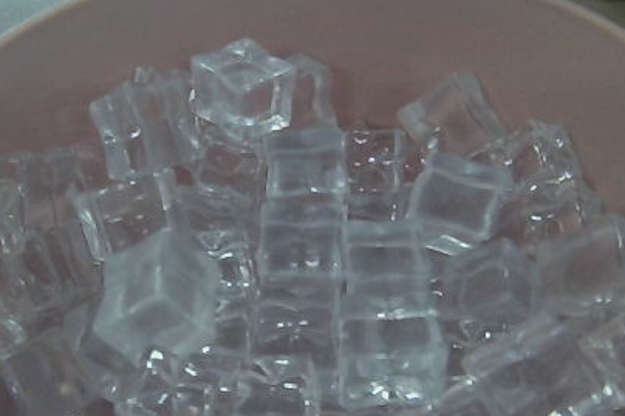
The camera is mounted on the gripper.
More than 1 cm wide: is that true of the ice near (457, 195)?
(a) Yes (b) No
a
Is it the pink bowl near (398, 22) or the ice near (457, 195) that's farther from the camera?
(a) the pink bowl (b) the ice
a
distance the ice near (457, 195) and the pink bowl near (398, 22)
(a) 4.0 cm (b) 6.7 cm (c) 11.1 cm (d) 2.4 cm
b
